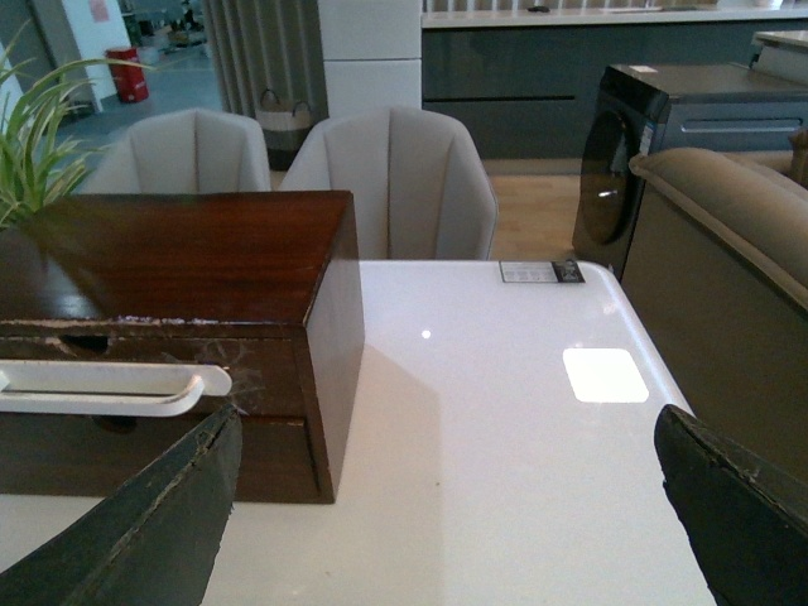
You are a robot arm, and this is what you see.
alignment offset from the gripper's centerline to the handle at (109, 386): Left: 22.8 cm, then down: 16.6 cm.
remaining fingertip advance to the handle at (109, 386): 21.5 cm.
